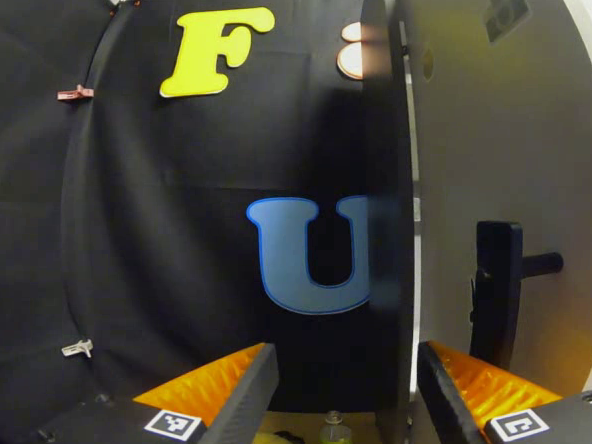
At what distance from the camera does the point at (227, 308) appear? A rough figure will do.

approx. 71 cm

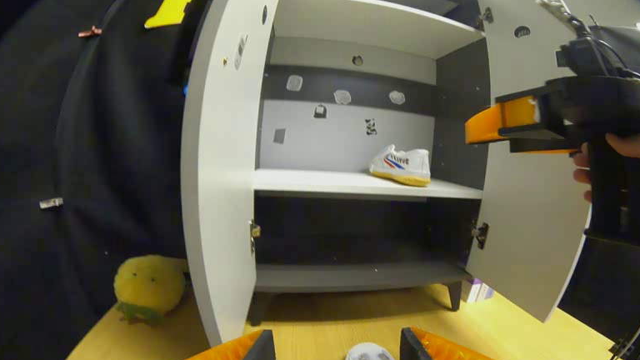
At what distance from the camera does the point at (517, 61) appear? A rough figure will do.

approx. 37 cm

